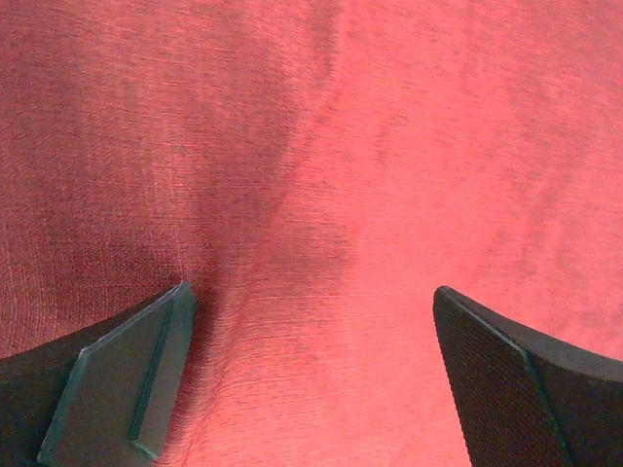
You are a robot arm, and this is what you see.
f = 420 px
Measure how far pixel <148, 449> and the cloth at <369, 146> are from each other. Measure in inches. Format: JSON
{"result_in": 5.5}

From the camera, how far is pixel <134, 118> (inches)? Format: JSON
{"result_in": 5.5}

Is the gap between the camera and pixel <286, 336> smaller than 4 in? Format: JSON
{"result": false}

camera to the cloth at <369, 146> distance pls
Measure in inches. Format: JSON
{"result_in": 7.2}

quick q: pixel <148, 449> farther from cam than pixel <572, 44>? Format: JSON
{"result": false}

